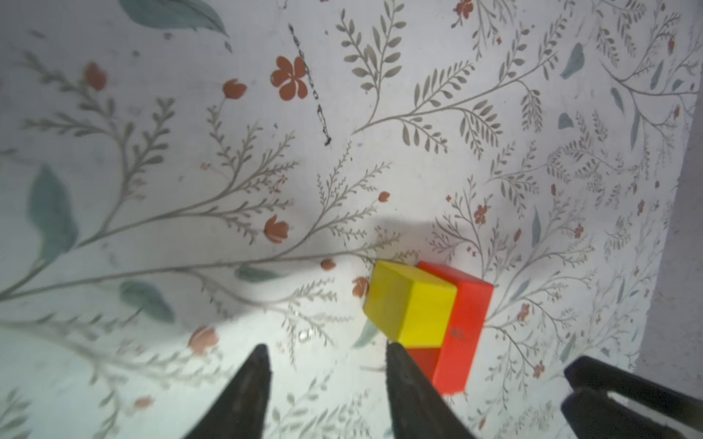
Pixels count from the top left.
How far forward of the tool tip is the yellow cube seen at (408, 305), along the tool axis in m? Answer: ~0.020 meters.
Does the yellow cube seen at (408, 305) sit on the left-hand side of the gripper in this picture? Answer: No.
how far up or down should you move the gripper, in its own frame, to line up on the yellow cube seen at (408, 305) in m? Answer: Up 0.006 meters.
